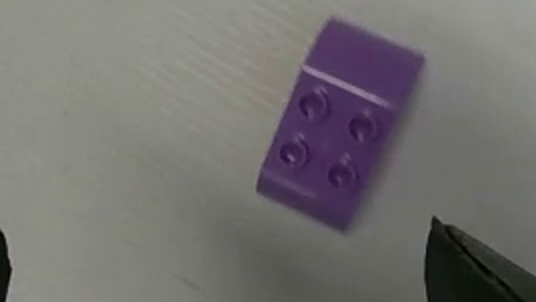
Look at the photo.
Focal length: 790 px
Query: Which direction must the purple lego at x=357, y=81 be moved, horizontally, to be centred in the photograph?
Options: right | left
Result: left
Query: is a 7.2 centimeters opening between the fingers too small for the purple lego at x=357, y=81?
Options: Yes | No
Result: No
